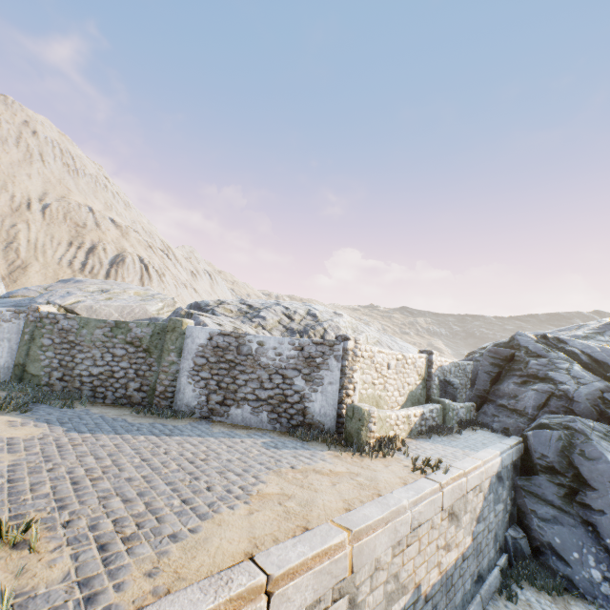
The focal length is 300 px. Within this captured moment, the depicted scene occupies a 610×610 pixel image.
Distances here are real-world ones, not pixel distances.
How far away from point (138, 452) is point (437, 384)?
12.0 meters

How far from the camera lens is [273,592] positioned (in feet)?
10.6

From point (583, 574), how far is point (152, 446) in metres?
12.3

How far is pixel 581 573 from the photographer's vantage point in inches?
340

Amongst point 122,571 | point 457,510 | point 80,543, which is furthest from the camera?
point 457,510

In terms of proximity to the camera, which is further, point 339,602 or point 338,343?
point 338,343

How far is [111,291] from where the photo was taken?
16.2 meters

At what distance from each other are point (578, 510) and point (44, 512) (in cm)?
1359

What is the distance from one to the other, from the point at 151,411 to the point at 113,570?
7.08 metres

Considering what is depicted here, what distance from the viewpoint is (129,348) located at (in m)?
11.0

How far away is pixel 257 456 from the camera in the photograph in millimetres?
7195

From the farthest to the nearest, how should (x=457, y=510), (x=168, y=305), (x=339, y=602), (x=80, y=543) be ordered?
(x=168, y=305)
(x=457, y=510)
(x=339, y=602)
(x=80, y=543)

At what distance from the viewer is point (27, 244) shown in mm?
36156

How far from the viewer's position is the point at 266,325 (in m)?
17.8

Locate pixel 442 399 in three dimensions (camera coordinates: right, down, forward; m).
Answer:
(5.76, 3.97, 12.77)

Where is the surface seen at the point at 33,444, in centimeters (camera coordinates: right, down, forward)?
(-572, 294, 643)

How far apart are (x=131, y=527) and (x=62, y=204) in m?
58.9

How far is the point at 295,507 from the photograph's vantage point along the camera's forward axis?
5.02 metres

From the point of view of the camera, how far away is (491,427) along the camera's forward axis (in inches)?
543

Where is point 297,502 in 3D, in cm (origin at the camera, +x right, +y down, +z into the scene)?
(-12, 336, 518)

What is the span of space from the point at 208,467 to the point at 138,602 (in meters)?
3.37

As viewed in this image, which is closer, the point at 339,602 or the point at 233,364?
the point at 339,602

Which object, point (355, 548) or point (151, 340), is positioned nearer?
point (355, 548)
